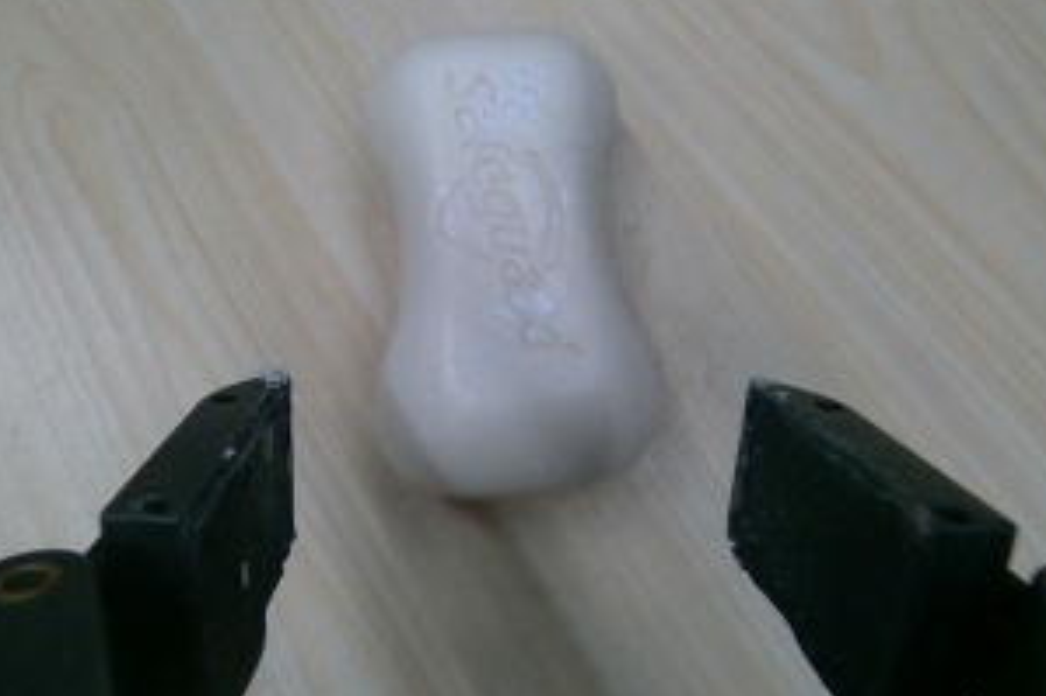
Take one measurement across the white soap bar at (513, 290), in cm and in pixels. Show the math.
Real size ≈ 8.8 cm
Endpoints: (502, 32), (523, 490)
Size in the image = √((523 − 502)² + (490 − 32)²) = 458 px
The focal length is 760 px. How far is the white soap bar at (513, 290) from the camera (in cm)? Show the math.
Depth = focal length × real size ÷ size in the image = 760 × 8.8 ÷ 458 = 14.6 cm
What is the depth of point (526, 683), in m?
0.145
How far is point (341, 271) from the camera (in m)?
0.166
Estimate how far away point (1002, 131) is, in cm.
17.1
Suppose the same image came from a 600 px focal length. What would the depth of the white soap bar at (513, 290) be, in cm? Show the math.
Depth = focal length × real size ÷ size in the image = 600 × 8.8 ÷ 458 = 11.5 cm
